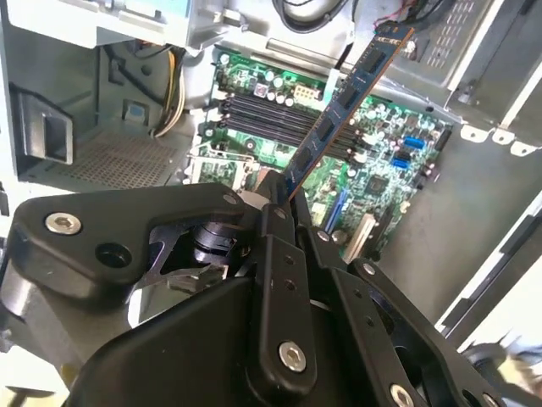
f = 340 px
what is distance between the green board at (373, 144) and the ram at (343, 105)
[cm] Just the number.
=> 20.5
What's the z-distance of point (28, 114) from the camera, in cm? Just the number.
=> 19.0
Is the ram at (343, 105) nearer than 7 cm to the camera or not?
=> no
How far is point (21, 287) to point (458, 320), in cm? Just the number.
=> 28.7
